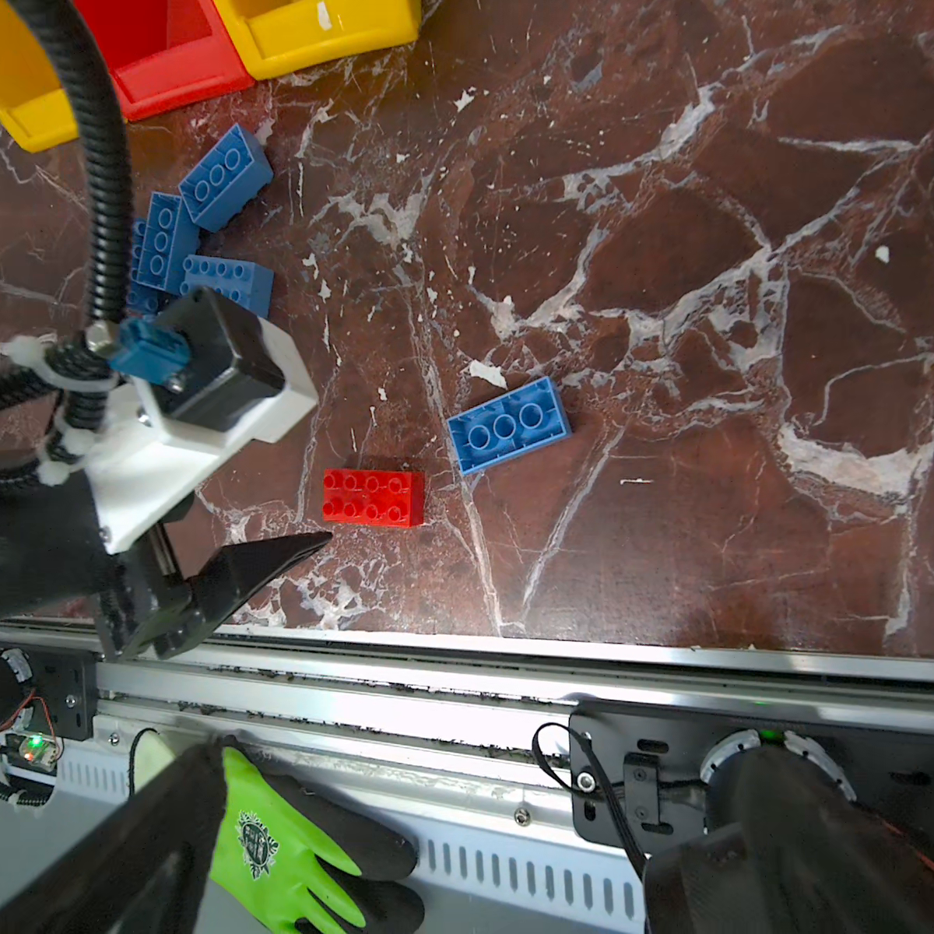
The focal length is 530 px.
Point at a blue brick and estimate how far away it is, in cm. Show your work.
Position in the image: (517, 423)
Edge pixels: (453, 446), (561, 405)
Size in the image = √((561 - 453)² + (446 - 405)²) = 116 px
Actual size ≈ 6.5 cm
Depth = focal length × actual size / size in the image = 530 × 6.5 / 116 = 29.7 cm
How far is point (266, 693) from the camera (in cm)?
38.6
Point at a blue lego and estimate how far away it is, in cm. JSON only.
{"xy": [241, 280], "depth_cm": 36.5}
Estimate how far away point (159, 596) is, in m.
0.193
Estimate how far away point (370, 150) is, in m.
0.348
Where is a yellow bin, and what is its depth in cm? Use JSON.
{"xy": [288, 36], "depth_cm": 32.3}
